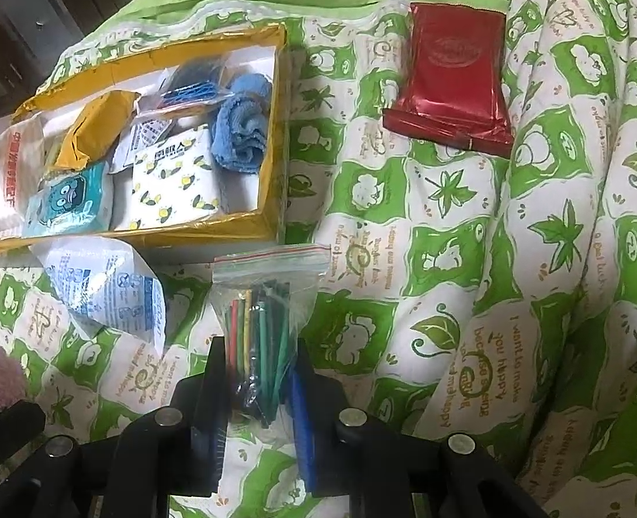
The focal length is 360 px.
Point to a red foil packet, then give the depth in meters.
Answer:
(450,82), 0.197 meters

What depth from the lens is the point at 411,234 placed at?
178mm

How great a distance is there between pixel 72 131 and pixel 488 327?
0.297 m

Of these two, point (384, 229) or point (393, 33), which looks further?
point (393, 33)

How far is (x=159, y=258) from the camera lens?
0.177 metres

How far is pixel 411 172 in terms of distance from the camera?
0.621 ft

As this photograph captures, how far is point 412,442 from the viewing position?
0.075 m

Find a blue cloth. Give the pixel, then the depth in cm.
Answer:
[239, 125], 18.3 cm

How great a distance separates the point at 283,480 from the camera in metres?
0.133

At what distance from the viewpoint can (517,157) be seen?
14.0 cm

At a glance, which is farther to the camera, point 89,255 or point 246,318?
point 89,255

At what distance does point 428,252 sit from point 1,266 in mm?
308

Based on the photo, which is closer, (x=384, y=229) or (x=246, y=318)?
(x=246, y=318)

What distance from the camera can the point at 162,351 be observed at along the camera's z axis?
0.559ft

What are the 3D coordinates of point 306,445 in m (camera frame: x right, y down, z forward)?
(-0.001, 0.042, 0.074)

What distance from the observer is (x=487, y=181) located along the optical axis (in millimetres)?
174

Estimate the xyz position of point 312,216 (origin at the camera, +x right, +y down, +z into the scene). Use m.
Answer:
(-0.003, -0.023, 0.194)

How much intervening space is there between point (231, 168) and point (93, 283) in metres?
0.100

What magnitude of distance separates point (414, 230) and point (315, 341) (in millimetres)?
74
